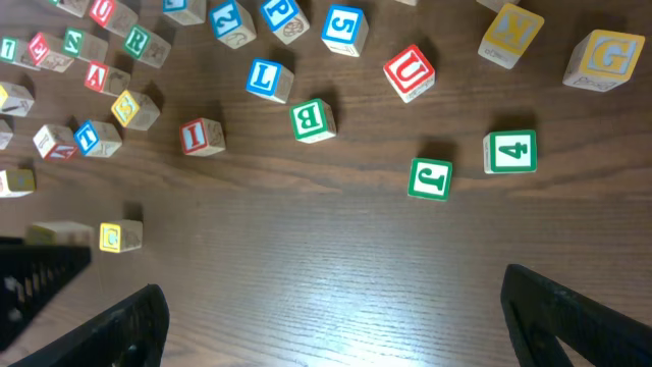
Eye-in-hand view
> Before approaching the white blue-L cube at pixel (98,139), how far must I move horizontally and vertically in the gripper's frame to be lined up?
left: 251 millimeters, down: 36 millimeters
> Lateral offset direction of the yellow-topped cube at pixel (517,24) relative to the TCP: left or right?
right
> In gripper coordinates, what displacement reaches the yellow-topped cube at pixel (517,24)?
right: 139 millimeters, up: 76 millimeters, forward: 191 millimeters
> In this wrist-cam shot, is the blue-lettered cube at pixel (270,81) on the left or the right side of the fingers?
left
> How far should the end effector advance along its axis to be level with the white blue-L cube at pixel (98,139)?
around 277 millimeters
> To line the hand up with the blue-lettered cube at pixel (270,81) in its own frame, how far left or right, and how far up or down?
left: 49 millimeters, up: 30 millimeters
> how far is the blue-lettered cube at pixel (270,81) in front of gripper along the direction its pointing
around 236 millimeters
